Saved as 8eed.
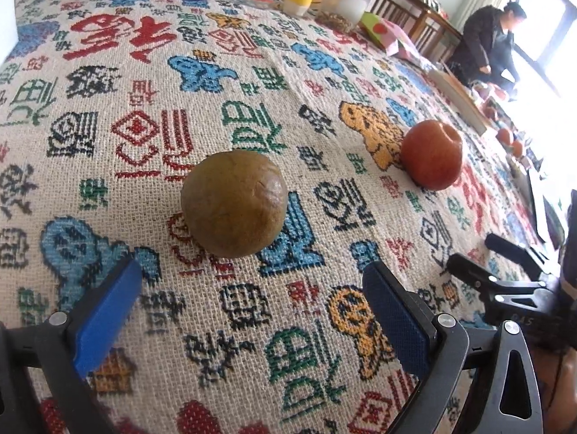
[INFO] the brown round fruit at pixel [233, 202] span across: 1.8 in
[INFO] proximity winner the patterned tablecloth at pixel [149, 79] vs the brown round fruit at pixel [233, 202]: The brown round fruit
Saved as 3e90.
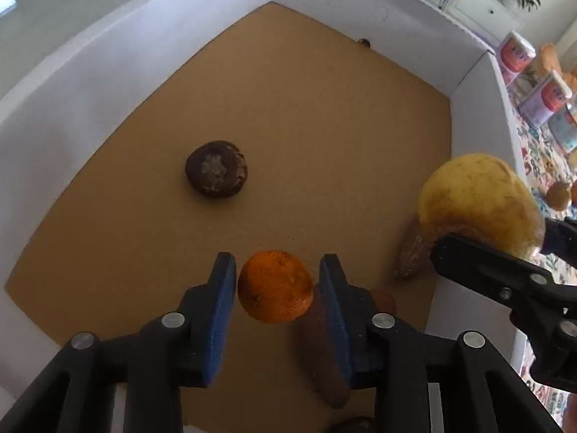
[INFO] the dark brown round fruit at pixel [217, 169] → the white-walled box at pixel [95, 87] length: 3.9 in
